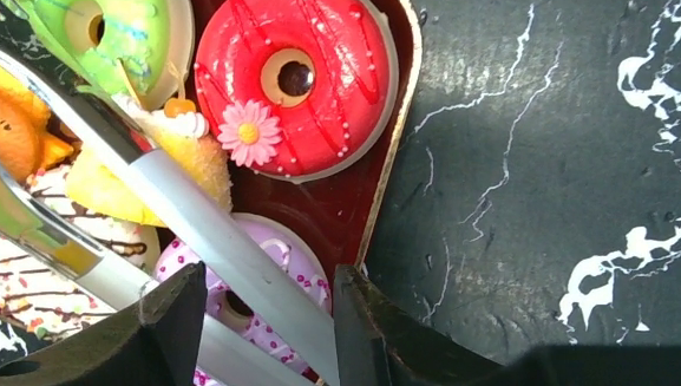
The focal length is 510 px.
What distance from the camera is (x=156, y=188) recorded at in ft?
0.490

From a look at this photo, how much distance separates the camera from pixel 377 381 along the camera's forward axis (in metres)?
0.077

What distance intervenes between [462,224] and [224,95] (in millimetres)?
97

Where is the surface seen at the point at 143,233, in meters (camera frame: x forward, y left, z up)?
(0.184, 0.074, -0.015)

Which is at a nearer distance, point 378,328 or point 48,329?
point 378,328

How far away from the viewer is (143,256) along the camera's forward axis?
184 millimetres

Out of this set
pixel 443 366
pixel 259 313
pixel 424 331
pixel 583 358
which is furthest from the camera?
pixel 259 313

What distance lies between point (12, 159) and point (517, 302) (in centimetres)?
20.0

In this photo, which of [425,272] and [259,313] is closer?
[259,313]

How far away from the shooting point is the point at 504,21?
181 mm

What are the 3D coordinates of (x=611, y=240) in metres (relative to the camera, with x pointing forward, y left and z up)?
(0.186, -0.094, -0.017)

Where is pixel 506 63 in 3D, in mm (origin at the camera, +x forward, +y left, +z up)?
(183, -56, 44)

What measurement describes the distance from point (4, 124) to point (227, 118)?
0.094 metres

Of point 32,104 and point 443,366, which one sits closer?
point 443,366

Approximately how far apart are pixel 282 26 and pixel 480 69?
2.80 inches

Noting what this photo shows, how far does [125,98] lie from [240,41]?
4.2 cm

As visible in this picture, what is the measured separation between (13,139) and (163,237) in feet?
0.224

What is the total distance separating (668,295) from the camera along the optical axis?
0.612 feet

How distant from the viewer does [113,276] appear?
0.170 metres

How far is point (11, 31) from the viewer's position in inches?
6.15

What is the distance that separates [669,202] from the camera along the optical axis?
18.2 cm

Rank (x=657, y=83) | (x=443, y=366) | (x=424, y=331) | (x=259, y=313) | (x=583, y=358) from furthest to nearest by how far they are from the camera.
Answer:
1. (x=657, y=83)
2. (x=259, y=313)
3. (x=424, y=331)
4. (x=443, y=366)
5. (x=583, y=358)

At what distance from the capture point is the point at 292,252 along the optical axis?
174mm
